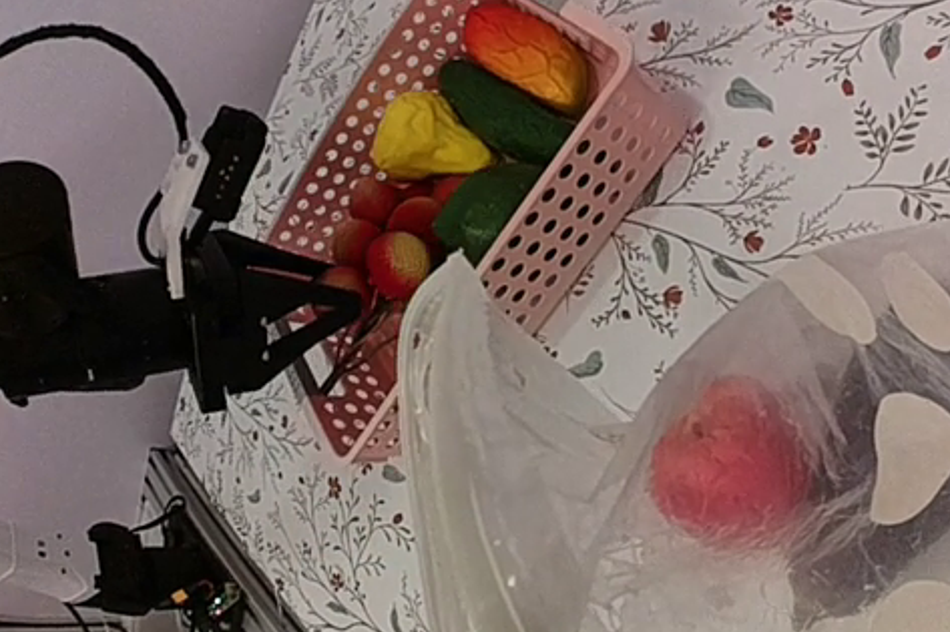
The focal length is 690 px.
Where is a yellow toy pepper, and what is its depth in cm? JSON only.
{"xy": [422, 141], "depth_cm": 40.5}
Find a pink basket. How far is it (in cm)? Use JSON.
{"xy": [627, 135], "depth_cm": 34.2}
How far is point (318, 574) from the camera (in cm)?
51.7
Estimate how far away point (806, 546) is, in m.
0.230
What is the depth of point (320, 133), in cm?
64.2
